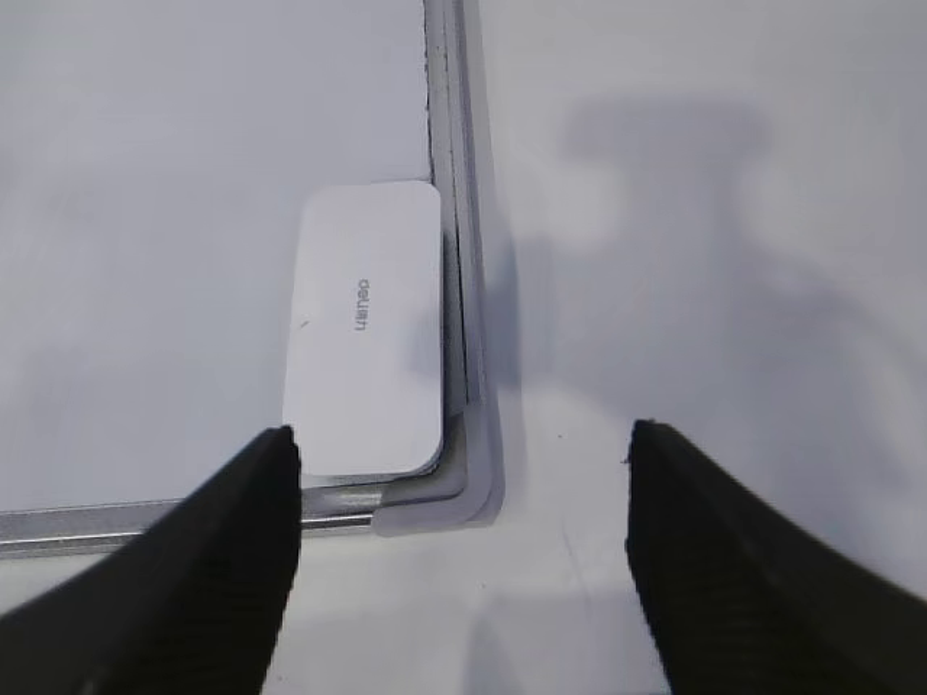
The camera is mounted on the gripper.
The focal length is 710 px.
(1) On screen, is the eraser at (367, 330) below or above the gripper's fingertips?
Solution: above
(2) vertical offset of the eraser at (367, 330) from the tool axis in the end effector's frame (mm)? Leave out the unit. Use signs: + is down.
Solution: 48
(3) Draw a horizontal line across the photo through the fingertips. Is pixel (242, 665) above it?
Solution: no
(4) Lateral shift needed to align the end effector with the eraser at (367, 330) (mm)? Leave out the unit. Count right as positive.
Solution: -34
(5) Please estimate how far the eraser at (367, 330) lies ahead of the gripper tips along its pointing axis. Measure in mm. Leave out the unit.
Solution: 159
